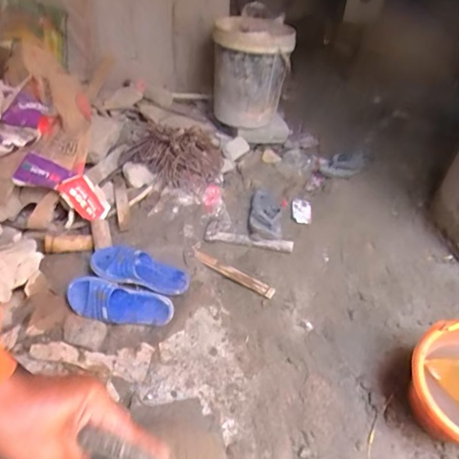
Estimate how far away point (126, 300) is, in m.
1.103
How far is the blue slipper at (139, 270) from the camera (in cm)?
121.1
